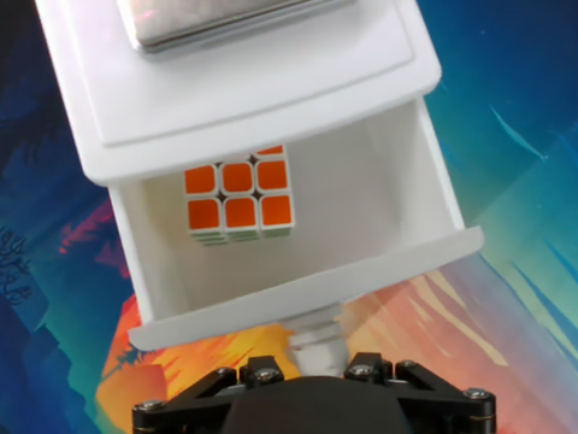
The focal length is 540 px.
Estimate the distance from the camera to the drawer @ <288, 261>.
334 mm.
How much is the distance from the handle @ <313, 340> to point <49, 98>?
318 mm.
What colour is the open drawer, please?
The open drawer is white.
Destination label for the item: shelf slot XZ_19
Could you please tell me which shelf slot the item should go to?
Shelf slot XZ_19
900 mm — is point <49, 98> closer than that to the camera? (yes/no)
Yes.
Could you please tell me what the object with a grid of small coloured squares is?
It is a puzzle cube, like a Rubik's cube.
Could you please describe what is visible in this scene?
A small white drawer unit is open, with a puzzle cube showing orange squares inside it and a shiny silver object resting on top. The unit sits on a colourful, painted-looking surface, and a black gripper is at the bottom edge near the drawer's knob.
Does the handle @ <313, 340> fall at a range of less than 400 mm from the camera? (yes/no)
Yes.
